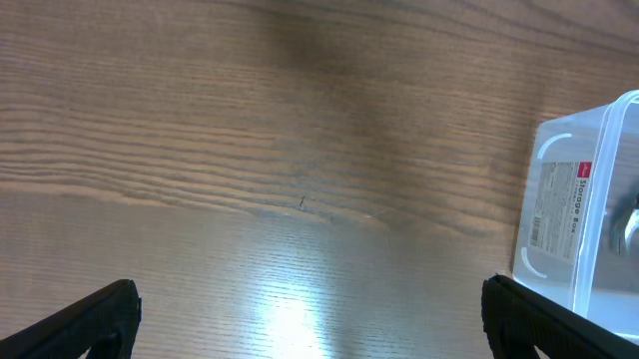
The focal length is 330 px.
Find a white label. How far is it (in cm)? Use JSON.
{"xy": [564, 179], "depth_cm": 25.2}
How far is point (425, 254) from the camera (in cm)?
32.4
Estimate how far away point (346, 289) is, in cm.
32.5
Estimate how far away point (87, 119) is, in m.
0.311
